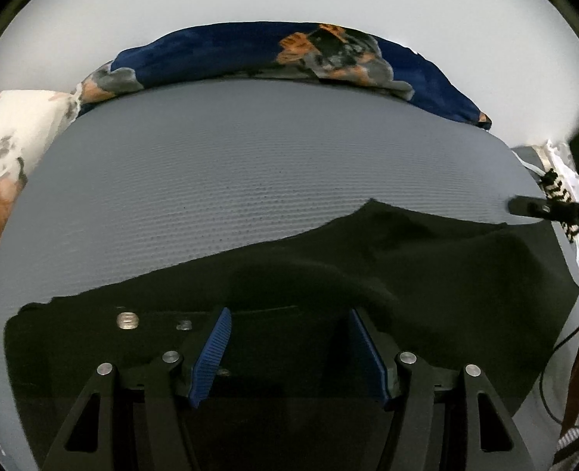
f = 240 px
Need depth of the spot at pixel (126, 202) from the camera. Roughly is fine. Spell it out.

Eighteen centimetres.

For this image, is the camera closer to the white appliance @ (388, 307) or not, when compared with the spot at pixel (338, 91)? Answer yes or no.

No white appliance in this image.

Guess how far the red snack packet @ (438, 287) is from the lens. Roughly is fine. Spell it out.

No red snack packet in this image.

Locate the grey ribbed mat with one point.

(248, 172)

